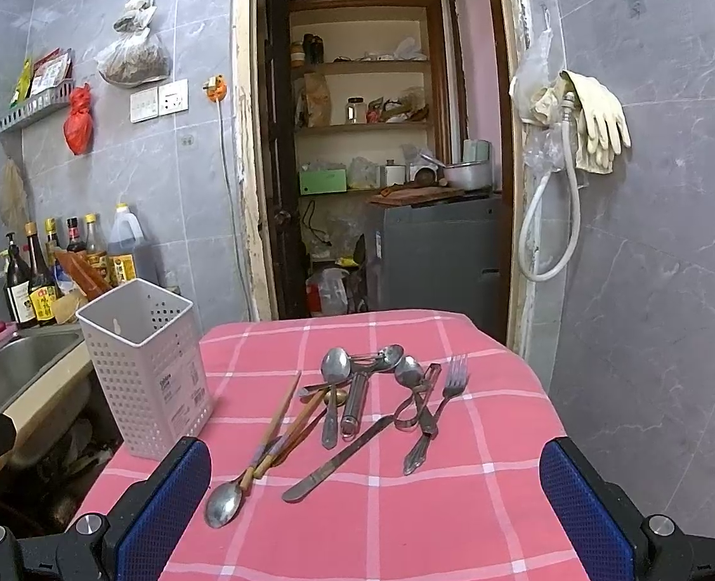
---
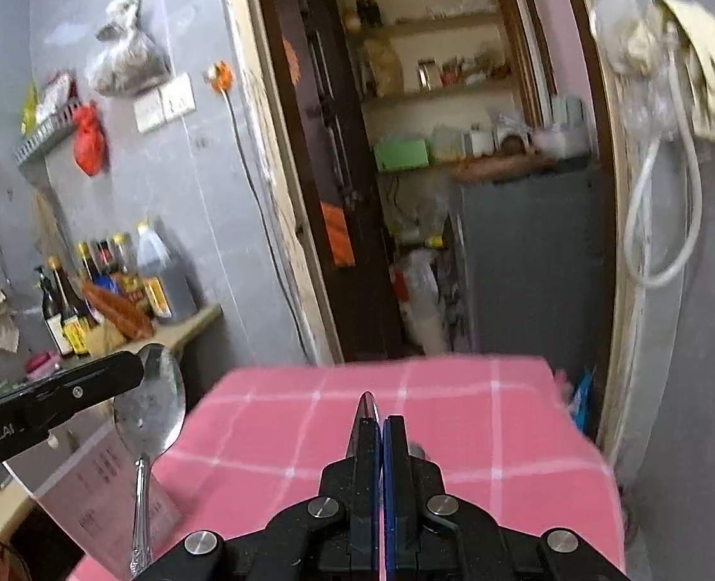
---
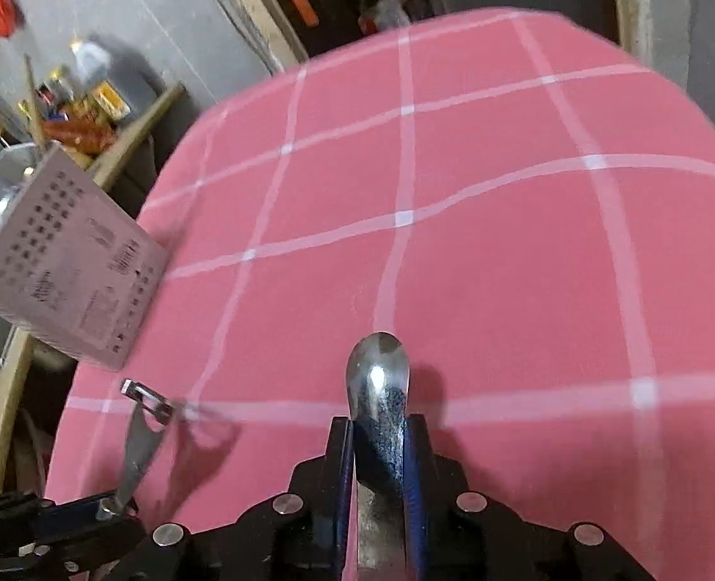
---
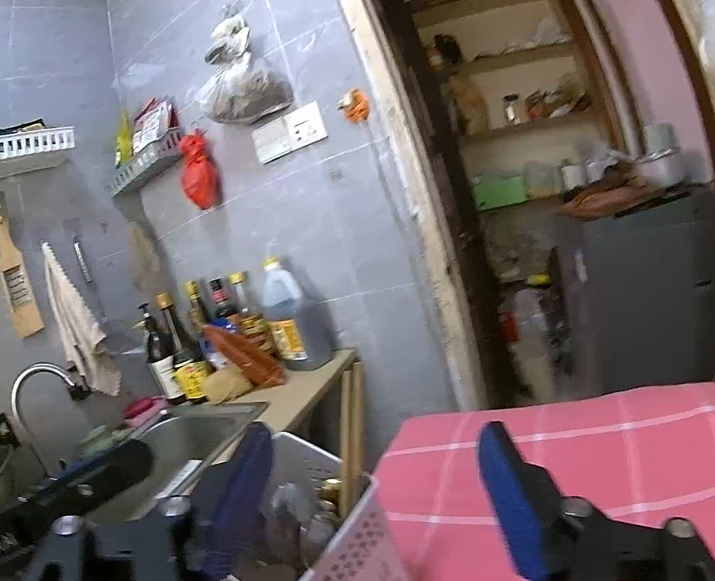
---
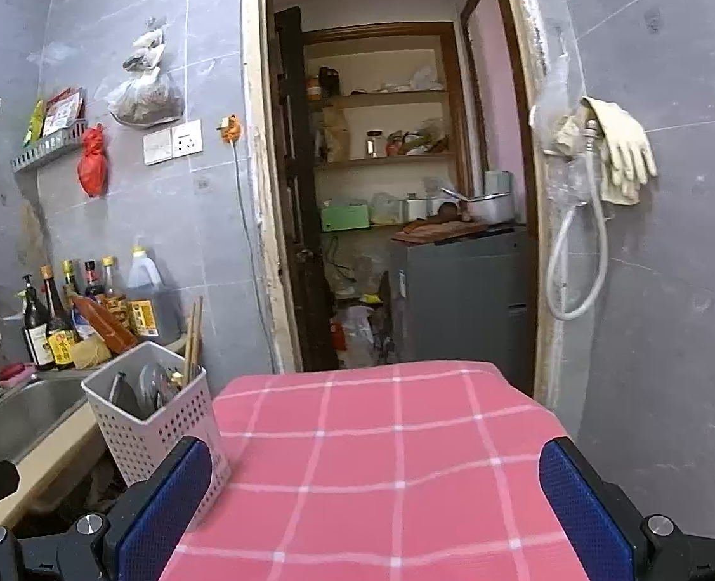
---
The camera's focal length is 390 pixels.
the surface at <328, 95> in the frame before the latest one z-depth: 0.740 m
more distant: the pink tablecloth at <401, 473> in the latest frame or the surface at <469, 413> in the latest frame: The surface at <469, 413> in the latest frame
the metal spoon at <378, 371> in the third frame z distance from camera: 0.124 m
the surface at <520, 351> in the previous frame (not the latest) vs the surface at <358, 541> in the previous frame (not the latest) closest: The surface at <358, 541> in the previous frame (not the latest)
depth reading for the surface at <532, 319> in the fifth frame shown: 1.043 m
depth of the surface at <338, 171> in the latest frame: 2.212 m
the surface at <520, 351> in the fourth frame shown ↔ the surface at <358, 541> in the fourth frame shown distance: 1.565 m
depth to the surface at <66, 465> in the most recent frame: 0.422 m
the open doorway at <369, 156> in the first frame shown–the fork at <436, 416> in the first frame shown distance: 2.046 m
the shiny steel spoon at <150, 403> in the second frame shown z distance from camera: 0.168 m
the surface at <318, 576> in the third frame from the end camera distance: 0.060 m
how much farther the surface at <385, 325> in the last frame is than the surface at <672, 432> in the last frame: 1.408 m
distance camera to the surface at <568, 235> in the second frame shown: 1.017 m
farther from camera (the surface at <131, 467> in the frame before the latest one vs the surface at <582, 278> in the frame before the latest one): The surface at <582, 278> in the frame before the latest one
